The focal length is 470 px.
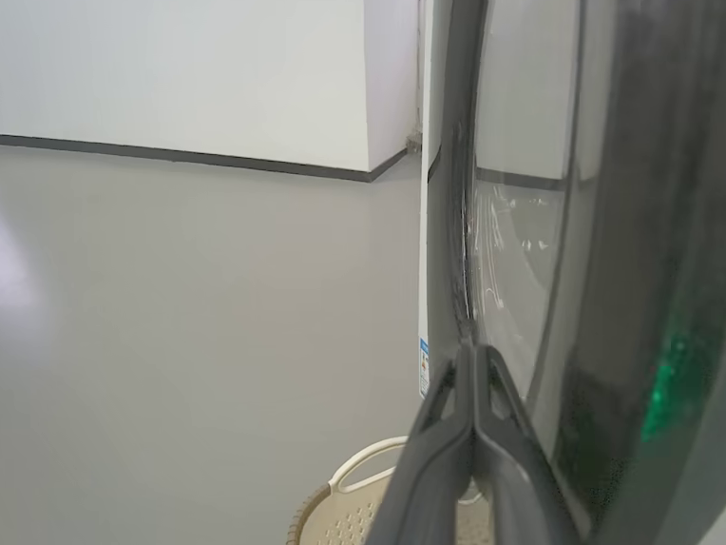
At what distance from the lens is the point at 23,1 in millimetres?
1699

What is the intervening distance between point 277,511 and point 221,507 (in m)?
0.06

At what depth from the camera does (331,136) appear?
156.8cm

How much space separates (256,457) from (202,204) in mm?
883

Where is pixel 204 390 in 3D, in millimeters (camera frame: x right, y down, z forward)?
(-223, 170, 726)

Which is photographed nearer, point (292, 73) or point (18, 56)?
point (292, 73)

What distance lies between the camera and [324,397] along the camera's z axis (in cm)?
70.4

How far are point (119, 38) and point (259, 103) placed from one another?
49.5 cm

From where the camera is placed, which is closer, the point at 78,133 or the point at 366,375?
the point at 366,375

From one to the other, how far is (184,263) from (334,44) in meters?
0.82

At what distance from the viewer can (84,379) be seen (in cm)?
75.2

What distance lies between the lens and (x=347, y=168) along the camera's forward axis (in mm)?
1605

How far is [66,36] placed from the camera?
5.616 feet

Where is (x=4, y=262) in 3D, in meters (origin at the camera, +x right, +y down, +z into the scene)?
(-0.701, -0.020, 1.054)

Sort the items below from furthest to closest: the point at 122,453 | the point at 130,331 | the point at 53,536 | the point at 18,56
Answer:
the point at 18,56 > the point at 130,331 > the point at 122,453 > the point at 53,536

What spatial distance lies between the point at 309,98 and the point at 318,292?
83.4 cm

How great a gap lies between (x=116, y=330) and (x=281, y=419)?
362mm

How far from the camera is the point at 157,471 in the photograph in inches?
23.77

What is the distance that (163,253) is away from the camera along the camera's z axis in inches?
43.18

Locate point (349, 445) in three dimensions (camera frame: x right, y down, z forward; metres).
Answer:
(-0.017, 0.228, 0.628)

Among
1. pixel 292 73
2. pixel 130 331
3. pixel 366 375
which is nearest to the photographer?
pixel 366 375

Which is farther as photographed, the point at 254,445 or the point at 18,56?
the point at 18,56

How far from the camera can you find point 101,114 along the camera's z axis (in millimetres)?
1793
